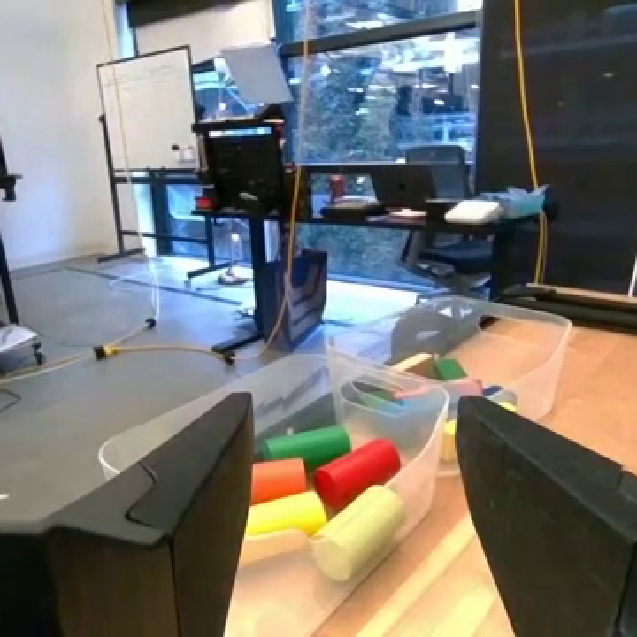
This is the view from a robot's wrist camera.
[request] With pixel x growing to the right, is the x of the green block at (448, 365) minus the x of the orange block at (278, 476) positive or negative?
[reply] positive
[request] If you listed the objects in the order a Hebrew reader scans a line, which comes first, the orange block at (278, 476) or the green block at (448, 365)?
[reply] the green block
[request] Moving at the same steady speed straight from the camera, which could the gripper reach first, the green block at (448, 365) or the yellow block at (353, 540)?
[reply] the yellow block
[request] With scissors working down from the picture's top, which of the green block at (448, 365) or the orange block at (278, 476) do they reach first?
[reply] the green block
